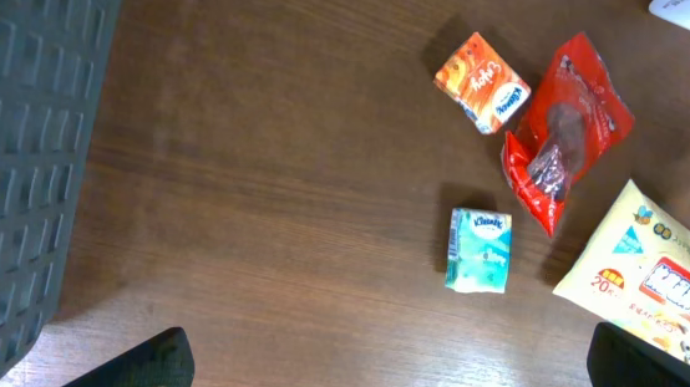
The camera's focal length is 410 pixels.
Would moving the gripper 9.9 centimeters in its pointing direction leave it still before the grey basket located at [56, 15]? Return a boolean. True
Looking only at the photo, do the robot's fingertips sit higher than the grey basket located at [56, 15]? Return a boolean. False
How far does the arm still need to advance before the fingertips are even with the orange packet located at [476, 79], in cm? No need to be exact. 29 centimeters
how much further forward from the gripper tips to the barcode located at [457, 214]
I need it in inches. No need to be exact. 10 inches
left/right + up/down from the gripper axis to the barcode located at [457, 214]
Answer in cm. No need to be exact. 6 centimeters to the right, then 10 centimeters down
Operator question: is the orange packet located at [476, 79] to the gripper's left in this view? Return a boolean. False
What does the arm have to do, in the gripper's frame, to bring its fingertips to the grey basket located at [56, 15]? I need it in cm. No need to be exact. 20 centimeters to the left, then 7 centimeters up, then 19 centimeters forward
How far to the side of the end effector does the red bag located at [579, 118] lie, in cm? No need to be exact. 17 centimeters to the right
